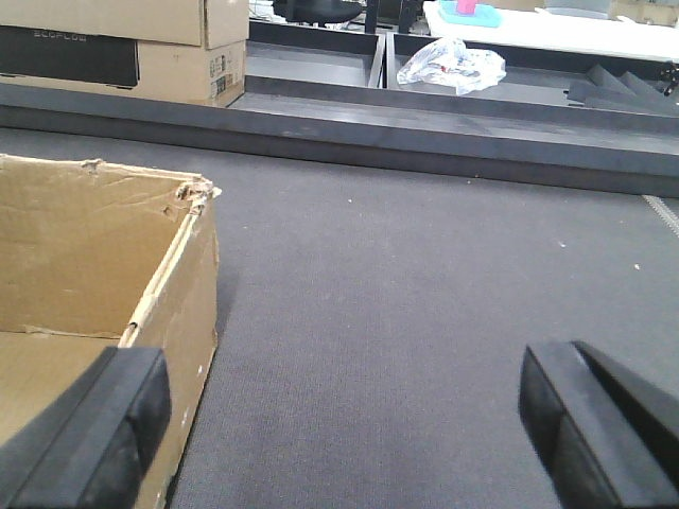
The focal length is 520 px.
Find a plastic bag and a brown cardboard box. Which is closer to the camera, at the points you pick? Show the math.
Plastic bag: at (444, 63), depth ≈ 158.3 cm
Brown cardboard box: at (109, 244), depth ≈ 45.3 cm
Comparison: 45.3 < 158.3
Closer: brown cardboard box
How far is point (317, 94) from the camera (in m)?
1.127
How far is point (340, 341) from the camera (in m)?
0.547
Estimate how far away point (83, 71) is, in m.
0.837
